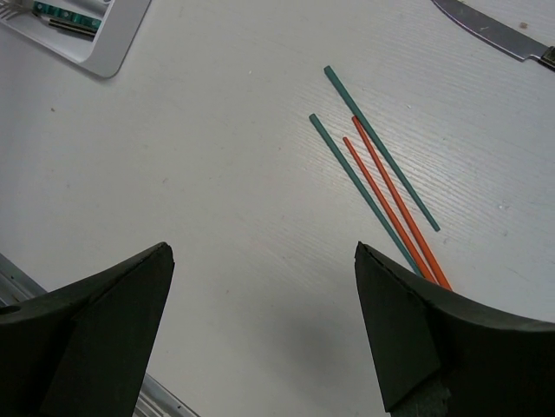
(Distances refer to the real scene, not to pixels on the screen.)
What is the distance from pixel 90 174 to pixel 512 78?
458 millimetres

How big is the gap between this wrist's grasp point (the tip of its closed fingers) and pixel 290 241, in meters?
0.193

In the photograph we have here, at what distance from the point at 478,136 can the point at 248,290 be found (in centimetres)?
26.0

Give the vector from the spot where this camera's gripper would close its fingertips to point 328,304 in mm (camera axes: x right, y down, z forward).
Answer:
(55, 71, 179)

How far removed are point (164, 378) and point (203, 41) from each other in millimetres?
380

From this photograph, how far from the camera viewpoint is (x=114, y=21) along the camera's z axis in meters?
0.374

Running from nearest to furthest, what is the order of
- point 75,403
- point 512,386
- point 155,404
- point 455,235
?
point 512,386
point 75,403
point 455,235
point 155,404

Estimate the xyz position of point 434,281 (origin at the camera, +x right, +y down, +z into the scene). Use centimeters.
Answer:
(14.0, 6.0, 30.1)

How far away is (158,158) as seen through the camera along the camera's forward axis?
1.281 feet

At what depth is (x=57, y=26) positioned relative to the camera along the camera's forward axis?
430 mm

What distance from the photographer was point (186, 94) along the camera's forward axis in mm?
383

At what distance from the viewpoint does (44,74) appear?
44.7cm

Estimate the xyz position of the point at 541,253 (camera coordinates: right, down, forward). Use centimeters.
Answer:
(21.9, 3.3, 27.9)

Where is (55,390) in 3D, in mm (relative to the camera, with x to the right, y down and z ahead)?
(-48, 38, 72)

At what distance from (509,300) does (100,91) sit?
0.493m

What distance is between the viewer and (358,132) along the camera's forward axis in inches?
12.85

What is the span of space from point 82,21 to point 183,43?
0.143m

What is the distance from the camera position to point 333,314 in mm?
327

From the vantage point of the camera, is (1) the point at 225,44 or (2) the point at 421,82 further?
(1) the point at 225,44

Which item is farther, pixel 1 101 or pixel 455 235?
pixel 1 101

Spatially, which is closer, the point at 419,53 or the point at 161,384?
the point at 419,53

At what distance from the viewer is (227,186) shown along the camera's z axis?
364 millimetres

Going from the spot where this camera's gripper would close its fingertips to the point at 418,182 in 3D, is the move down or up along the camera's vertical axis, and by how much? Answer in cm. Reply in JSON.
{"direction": "up", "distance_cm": 4.5}

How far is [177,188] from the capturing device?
0.382 metres

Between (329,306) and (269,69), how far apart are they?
24.8 cm

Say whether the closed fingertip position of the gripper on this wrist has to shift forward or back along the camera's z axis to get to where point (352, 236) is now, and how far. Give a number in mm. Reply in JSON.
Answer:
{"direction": "forward", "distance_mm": 175}

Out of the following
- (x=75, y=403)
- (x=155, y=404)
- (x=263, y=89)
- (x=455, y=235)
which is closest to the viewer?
(x=75, y=403)
